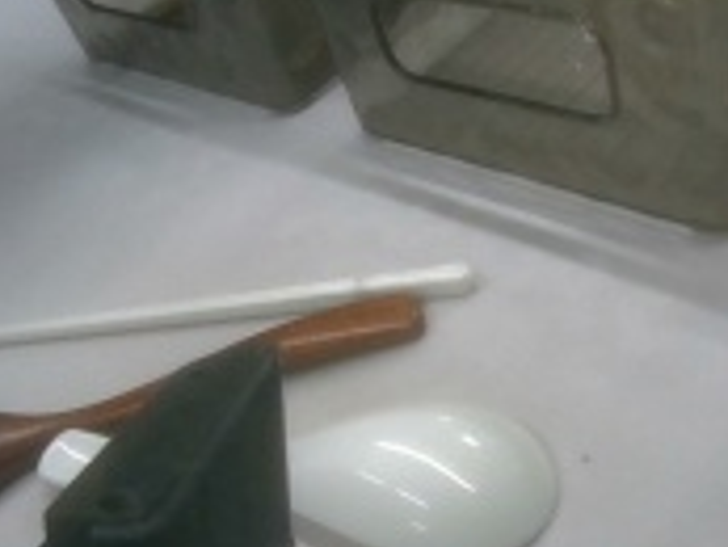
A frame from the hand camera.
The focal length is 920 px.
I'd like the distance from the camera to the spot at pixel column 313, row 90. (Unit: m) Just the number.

0.361

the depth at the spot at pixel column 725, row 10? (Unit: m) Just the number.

0.199

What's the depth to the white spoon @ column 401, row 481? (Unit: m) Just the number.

0.216

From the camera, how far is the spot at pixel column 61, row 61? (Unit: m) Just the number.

0.458

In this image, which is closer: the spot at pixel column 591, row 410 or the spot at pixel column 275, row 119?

spot at pixel column 591, row 410

